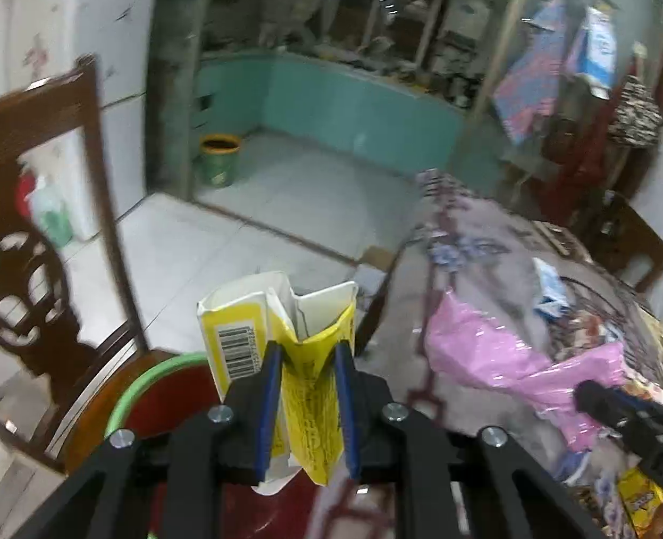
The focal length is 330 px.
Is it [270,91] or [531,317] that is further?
[270,91]

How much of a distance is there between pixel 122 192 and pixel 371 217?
4.763ft

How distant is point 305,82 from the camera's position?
94.10 inches

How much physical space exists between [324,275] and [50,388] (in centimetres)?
123.8

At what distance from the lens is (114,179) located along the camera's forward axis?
1.266 m

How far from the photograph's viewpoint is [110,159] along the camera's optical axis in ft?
3.897

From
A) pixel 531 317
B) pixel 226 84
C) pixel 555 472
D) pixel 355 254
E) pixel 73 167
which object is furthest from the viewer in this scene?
pixel 226 84

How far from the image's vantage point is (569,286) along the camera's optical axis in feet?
1.826

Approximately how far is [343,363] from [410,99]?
8.641 ft

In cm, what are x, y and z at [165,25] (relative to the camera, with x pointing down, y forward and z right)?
(-115.8, 107.7, -76.0)

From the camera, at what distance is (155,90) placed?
1.314m

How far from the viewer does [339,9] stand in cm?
238.1

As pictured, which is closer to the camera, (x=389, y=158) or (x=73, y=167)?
(x=73, y=167)

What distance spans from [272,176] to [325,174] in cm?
41.7

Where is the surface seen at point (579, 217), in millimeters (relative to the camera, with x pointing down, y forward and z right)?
(-227, 1135, 1111)

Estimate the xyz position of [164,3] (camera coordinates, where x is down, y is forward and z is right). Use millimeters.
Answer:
(-1251, 996, -753)

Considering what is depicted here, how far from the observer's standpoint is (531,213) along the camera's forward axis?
45.65 inches

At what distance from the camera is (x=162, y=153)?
1.535 metres

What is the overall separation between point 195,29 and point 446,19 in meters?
2.280

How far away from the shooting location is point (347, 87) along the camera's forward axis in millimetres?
2339

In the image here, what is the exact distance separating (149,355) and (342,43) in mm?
3089

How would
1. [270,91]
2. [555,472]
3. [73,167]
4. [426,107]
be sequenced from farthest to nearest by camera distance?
[270,91], [426,107], [73,167], [555,472]

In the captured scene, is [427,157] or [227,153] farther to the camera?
[427,157]
